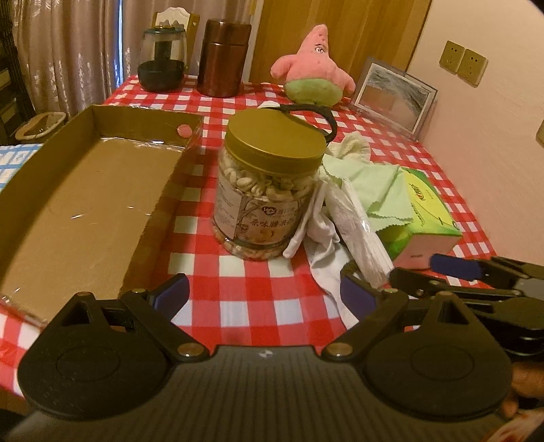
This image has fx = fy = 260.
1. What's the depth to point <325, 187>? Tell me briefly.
The camera is 22.9cm from point <325, 187>.
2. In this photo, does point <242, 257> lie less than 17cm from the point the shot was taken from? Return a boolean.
False
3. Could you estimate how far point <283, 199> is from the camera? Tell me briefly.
22.0cm.
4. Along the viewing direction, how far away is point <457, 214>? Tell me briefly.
That's 42.4cm.
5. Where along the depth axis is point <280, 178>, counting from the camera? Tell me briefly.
That's 20.7cm.
